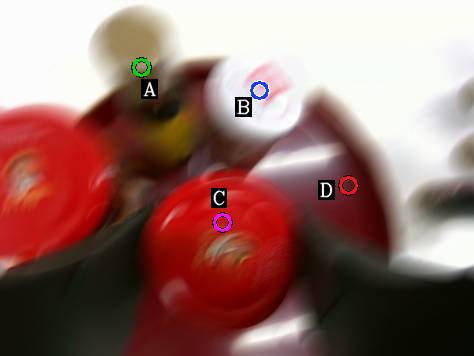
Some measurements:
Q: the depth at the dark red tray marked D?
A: 274 mm
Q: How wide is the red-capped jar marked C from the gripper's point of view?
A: 63 mm
